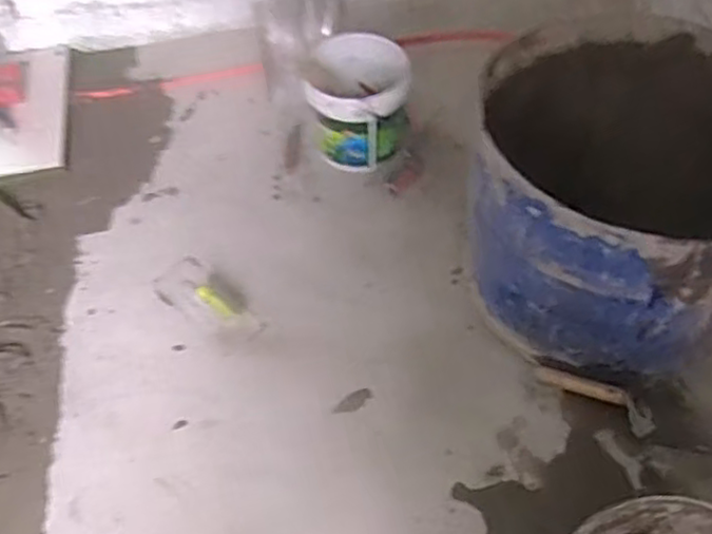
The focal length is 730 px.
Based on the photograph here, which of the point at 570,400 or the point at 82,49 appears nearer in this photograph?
the point at 570,400

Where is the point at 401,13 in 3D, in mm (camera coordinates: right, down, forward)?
(128, -715, 2044)

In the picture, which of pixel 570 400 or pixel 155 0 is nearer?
pixel 570 400

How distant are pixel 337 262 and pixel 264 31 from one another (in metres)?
0.61

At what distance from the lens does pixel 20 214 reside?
1665mm

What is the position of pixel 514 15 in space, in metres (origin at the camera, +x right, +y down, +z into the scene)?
(0.451, -0.716, 2.063)

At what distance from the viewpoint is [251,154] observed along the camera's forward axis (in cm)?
175.4

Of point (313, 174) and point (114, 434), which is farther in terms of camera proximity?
point (313, 174)

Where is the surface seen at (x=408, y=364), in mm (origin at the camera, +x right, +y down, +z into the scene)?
(104, 193, 1435)

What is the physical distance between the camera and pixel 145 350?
1.48 meters

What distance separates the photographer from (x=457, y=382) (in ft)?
4.63

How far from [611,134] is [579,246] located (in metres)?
0.41

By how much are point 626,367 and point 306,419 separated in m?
0.60

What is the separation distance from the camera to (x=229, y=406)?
140.8cm

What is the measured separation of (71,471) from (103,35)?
1152 mm

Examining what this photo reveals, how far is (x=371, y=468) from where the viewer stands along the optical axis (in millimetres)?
1312

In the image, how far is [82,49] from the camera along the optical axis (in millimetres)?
1924

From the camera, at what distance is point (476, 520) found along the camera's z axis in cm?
126.0

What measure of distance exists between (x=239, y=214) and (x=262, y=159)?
163 mm

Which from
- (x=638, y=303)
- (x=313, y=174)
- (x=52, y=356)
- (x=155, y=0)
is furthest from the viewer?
(x=155, y=0)

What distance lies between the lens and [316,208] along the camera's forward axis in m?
1.66

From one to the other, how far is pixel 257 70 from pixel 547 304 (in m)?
1.01

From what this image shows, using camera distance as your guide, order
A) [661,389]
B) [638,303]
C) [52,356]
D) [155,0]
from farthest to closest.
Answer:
[155,0]
[52,356]
[661,389]
[638,303]
